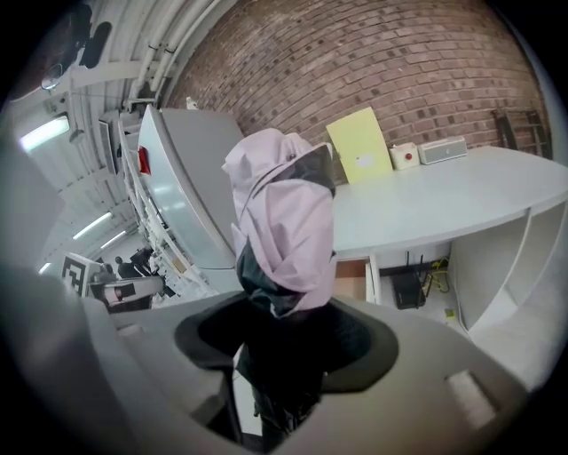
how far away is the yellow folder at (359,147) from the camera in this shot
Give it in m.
It's roughly 0.527 m from the lens.
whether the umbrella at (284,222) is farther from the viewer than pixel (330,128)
No.
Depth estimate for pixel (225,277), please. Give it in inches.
It's about 25.3 in away.
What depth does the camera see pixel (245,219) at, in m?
Around 0.074 m.
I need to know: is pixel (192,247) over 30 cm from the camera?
Yes.
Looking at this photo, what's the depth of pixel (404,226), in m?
The camera is 0.220 m from pixel (404,226).
